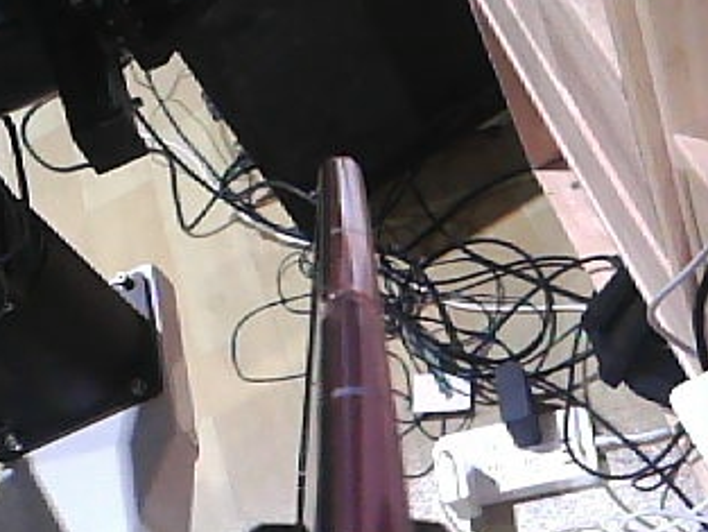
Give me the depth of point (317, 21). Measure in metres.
1.38 metres

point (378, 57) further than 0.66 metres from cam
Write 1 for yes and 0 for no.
1

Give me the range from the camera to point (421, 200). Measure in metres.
1.56 metres

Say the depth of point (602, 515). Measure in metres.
1.23 metres

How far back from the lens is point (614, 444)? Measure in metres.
1.26 metres

